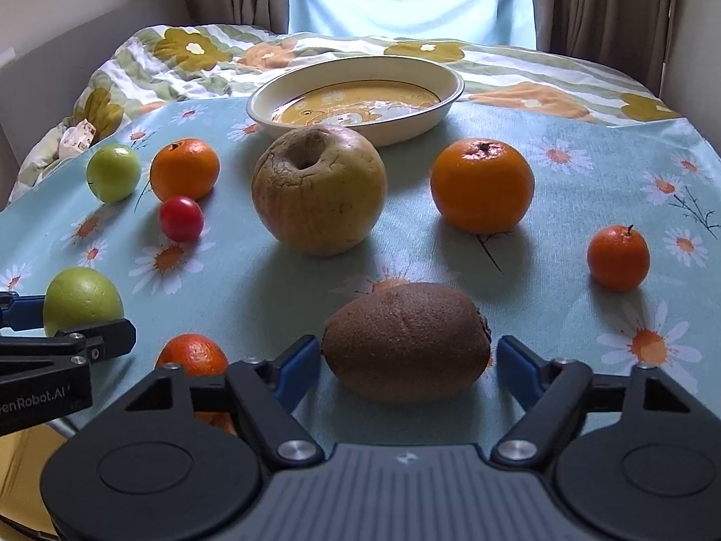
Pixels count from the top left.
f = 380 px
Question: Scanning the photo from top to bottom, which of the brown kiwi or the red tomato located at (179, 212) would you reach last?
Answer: The brown kiwi.

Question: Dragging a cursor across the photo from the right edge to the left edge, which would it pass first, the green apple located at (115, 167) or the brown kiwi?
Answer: The brown kiwi.

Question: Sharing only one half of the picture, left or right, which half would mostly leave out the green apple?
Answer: Right.

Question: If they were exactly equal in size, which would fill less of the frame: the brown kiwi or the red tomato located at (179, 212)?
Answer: The red tomato.

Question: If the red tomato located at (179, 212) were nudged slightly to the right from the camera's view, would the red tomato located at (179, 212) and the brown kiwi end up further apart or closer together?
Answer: Closer together.

